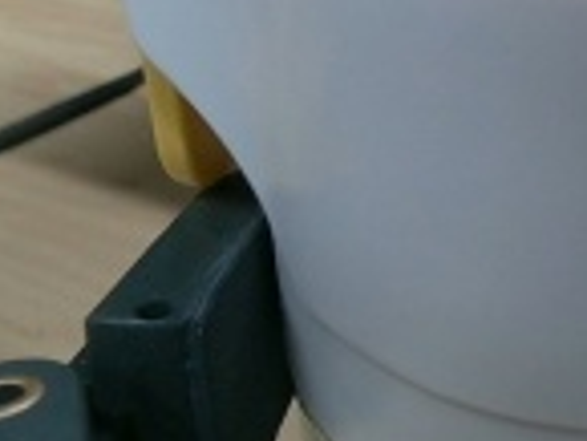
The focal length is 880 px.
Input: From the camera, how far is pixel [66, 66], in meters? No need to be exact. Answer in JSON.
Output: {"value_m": 0.41}
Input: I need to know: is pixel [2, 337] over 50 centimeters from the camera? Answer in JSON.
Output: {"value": false}
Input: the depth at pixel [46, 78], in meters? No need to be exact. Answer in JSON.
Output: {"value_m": 0.39}
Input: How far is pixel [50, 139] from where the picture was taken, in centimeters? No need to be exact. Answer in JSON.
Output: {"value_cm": 35}
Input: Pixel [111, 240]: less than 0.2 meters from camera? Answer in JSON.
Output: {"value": false}
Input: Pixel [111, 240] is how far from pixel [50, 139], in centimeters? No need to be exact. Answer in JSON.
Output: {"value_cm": 8}
